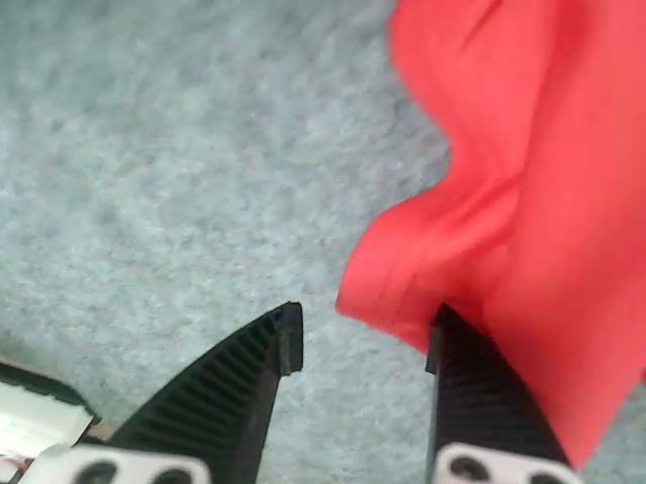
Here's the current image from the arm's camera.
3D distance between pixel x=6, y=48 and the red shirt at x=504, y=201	137mm.
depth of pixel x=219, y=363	103mm.
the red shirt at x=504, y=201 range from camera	111mm.
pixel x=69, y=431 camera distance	214mm.
